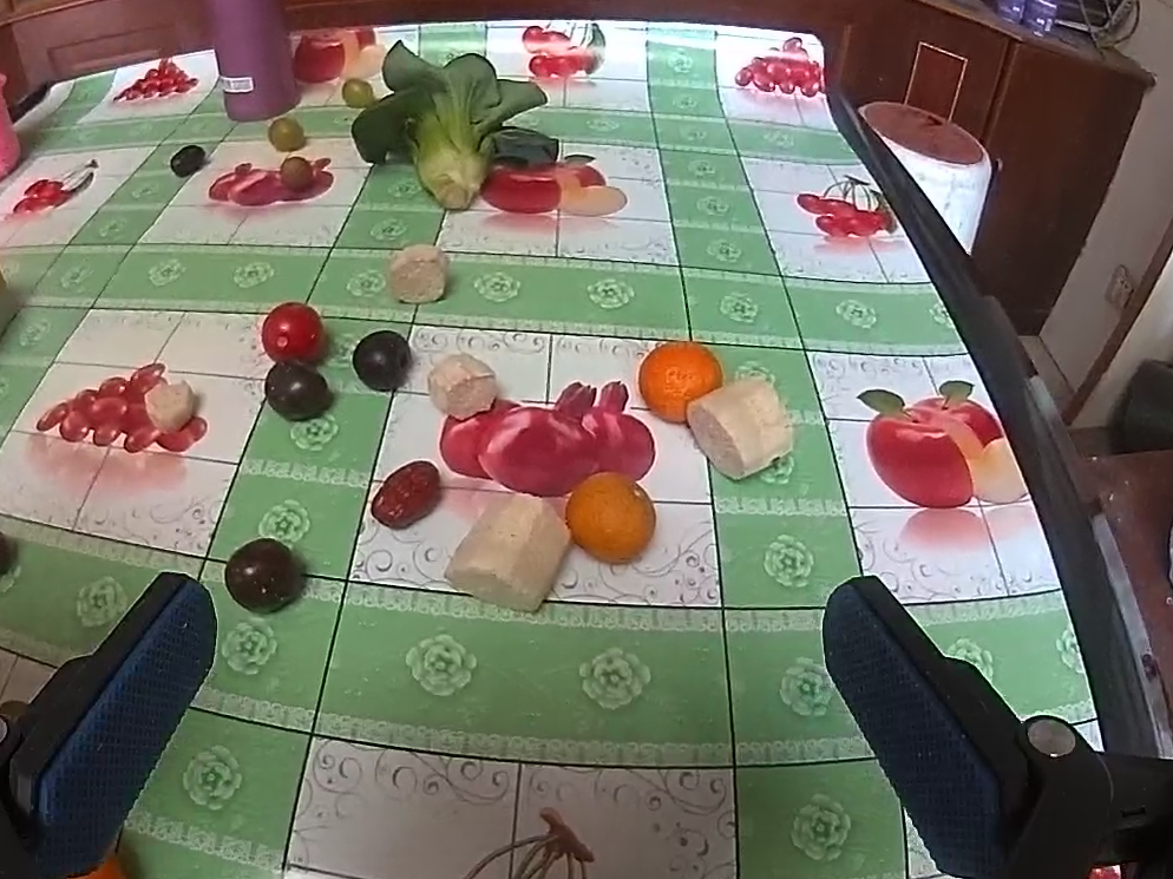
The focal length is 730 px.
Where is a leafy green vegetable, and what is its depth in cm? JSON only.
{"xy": [438, 116], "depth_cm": 42.4}
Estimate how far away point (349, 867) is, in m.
0.175
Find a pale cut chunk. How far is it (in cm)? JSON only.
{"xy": [510, 558], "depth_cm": 22.7}
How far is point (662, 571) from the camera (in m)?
0.253
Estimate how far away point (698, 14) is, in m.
1.162
